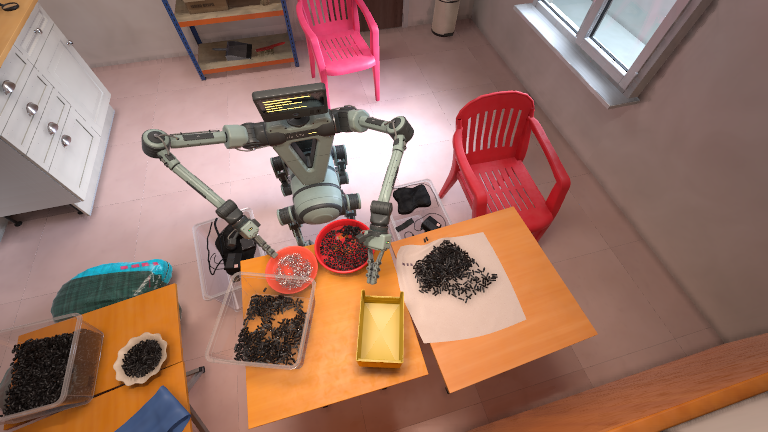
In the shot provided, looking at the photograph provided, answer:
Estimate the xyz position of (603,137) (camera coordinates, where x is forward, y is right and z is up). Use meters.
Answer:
(2.395, 1.570, 0.561)

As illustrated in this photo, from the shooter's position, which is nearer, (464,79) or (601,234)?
(601,234)

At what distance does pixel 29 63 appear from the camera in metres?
1.968

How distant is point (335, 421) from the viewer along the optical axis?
1.665 meters

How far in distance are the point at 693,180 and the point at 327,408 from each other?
234.3cm

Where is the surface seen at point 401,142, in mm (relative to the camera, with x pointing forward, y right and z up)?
(1219, 64, 268)

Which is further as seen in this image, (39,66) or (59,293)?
(39,66)

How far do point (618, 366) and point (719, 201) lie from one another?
1.028 meters

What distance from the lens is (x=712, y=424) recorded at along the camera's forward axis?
0.552m

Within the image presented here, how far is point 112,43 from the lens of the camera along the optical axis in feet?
10.013

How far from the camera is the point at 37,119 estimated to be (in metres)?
1.936

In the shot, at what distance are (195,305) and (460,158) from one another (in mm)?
1741

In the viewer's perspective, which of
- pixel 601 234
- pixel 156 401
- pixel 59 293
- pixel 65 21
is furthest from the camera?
pixel 65 21

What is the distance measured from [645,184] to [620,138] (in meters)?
0.349

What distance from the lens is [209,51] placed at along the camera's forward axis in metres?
3.176

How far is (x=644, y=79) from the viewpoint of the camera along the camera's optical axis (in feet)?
6.438

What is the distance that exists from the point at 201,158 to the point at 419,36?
2.506 metres

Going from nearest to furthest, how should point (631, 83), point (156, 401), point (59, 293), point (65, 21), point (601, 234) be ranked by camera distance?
point (156, 401) < point (59, 293) < point (631, 83) < point (601, 234) < point (65, 21)

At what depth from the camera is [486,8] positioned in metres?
3.439

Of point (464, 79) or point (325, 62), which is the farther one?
point (464, 79)

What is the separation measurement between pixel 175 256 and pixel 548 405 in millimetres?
2276

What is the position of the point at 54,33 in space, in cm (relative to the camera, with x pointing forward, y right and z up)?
(223.3, -219.8, 121.7)

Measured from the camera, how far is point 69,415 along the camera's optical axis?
1.134 m
